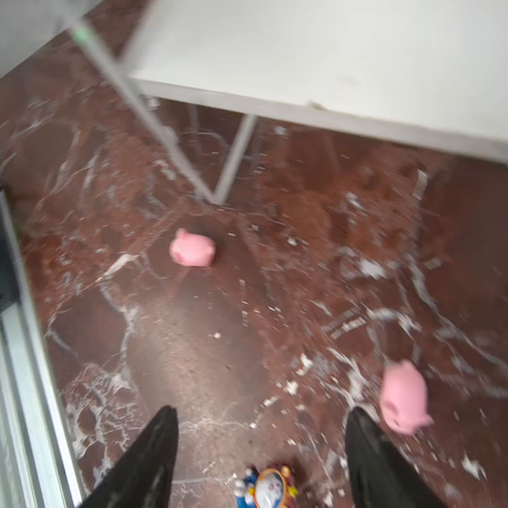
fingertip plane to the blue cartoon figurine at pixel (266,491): 0.059 m
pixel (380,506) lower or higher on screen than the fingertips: Lower
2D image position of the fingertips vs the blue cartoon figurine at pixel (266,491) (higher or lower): Higher
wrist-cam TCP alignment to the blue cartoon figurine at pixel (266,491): Right 0.009 m, then down 0.162 m
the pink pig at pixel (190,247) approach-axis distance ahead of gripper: 0.197 m
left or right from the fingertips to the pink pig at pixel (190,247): Left
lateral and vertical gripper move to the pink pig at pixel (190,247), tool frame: Left 0.064 m, then down 0.034 m
